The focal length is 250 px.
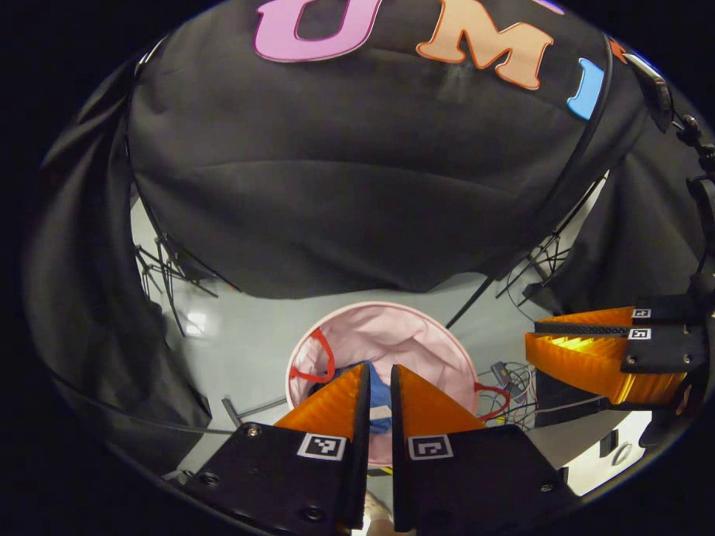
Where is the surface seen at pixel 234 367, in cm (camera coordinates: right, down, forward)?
(-53.1, 46.5, 87.5)

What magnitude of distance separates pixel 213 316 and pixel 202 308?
0.091m

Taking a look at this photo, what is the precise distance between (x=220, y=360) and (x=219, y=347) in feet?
0.225

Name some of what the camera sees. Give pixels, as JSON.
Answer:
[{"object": "booth wall", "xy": [354, 203]}]

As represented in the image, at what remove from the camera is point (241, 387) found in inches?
32.35

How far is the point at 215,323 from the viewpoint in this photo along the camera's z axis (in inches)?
39.00

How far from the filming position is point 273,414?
757 mm

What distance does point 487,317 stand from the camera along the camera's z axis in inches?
40.18

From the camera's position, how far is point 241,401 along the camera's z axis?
78.6 cm

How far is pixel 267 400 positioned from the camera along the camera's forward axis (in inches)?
31.28

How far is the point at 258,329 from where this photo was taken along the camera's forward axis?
97.9 centimetres

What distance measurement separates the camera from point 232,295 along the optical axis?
3.543 ft

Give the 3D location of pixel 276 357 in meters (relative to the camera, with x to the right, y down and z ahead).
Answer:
(-0.333, 0.405, 0.902)
